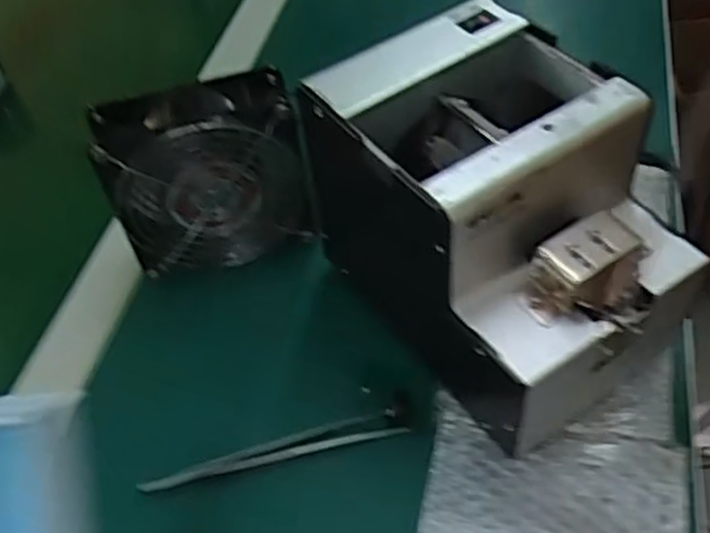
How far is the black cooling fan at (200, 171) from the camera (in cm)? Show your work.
Edge pixels: (88, 157), (294, 111)
Real size ≈ 13.3 cm
Apparent size = √((294 − 88)² + (157 − 111)²) = 211 px
Focal length ≈ 750 px
Depth = focal length × real size ÷ apparent size = 750 × 13.3 ÷ 211 = 47.3 cm
